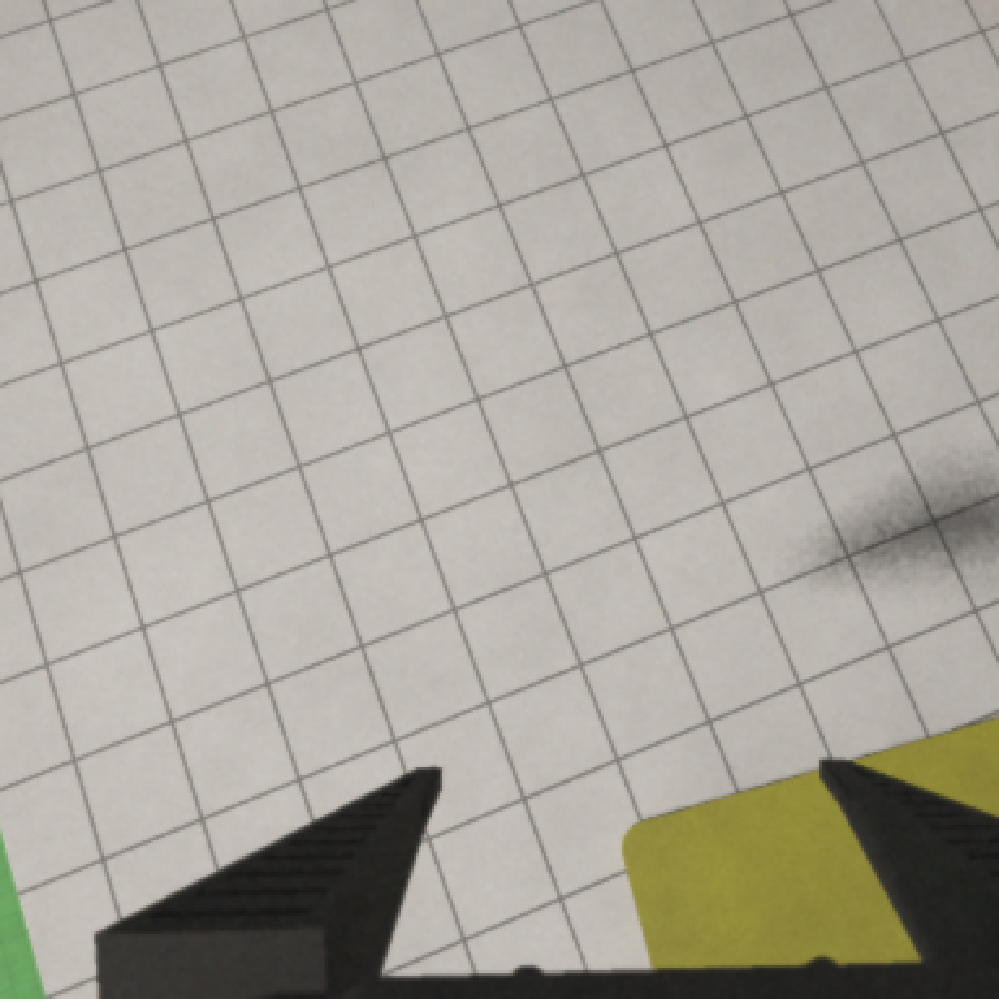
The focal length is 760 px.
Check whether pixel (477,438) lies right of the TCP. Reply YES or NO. NO
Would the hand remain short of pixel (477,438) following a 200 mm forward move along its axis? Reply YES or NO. NO
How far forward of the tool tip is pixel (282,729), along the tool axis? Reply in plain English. Around 112 mm forward.
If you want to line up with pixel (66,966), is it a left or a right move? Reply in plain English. From what I can see, left.
